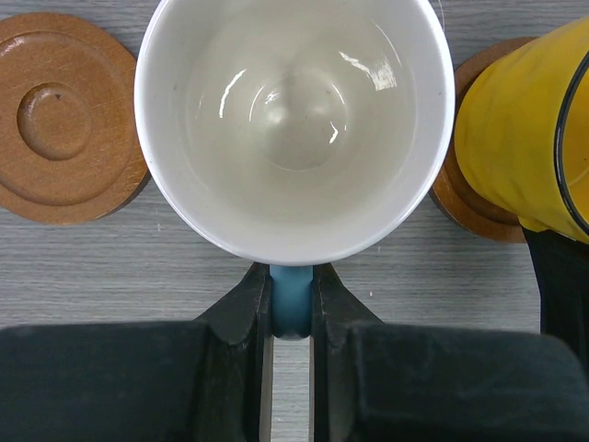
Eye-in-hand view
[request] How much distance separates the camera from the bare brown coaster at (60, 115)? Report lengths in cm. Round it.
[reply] The depth is 19 cm.
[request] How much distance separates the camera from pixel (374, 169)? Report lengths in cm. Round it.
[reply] The depth is 11 cm.
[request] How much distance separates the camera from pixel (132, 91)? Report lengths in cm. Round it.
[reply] The depth is 19 cm.
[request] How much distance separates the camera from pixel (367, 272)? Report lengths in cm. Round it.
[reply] The depth is 21 cm.
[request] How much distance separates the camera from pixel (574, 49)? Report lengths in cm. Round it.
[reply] The depth is 11 cm.
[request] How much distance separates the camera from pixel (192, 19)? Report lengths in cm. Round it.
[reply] The depth is 9 cm.
